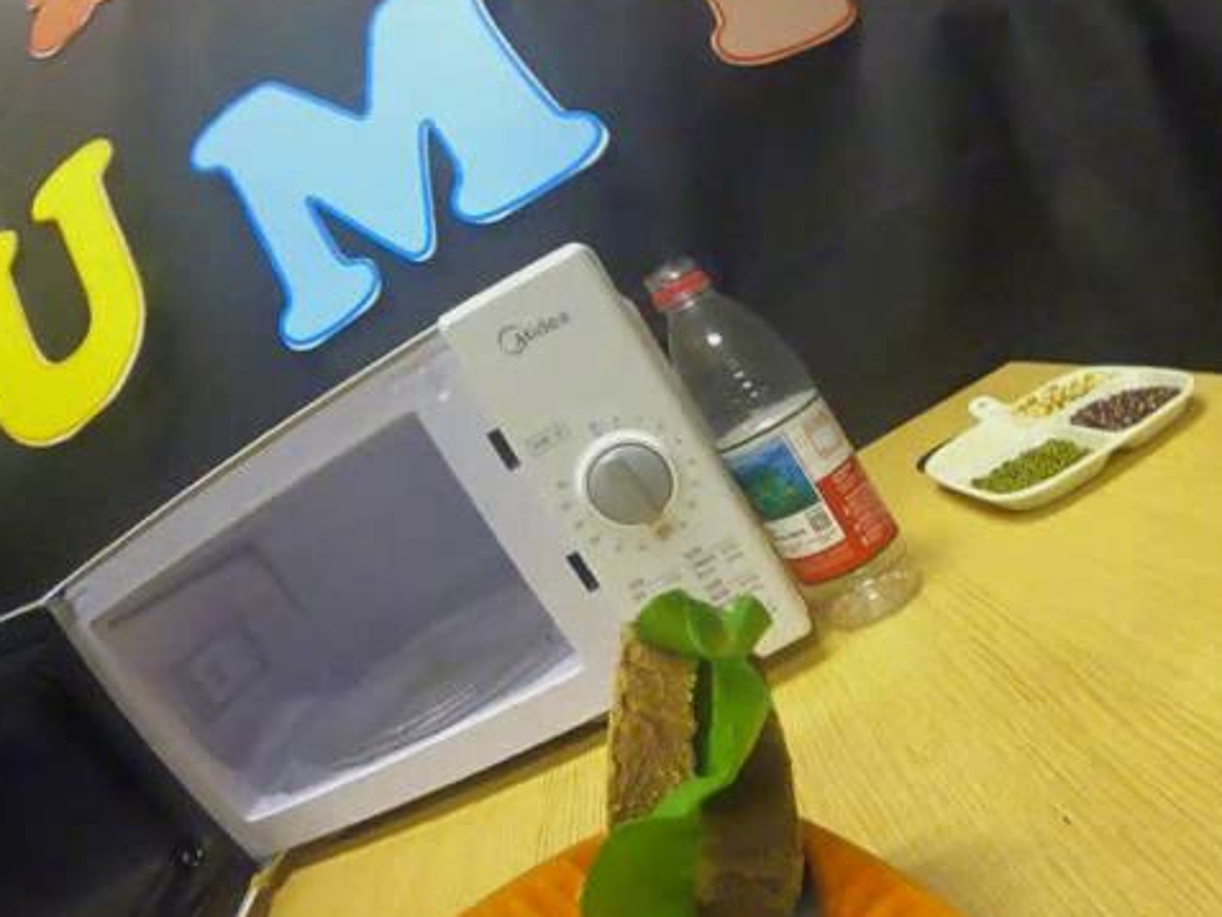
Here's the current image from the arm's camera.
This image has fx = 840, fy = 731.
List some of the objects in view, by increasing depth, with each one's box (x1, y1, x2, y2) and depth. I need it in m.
- plastic water bottle: [646, 259, 922, 630]; 0.383 m
- white divided food tray: [922, 364, 1194, 512]; 0.526 m

